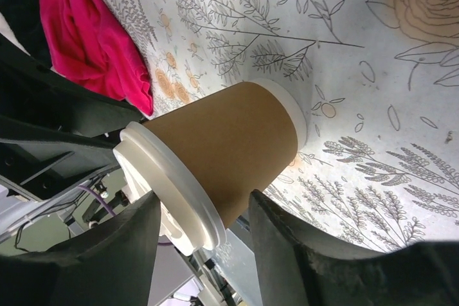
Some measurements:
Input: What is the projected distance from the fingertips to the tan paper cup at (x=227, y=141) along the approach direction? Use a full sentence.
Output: Depth-wise, along the approach, the tan paper cup at (x=227, y=141) lies in front of the fingers by 19 mm.
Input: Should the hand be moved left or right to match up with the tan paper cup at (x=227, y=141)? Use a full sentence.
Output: To center on the tan paper cup at (x=227, y=141), the arm must translate right.
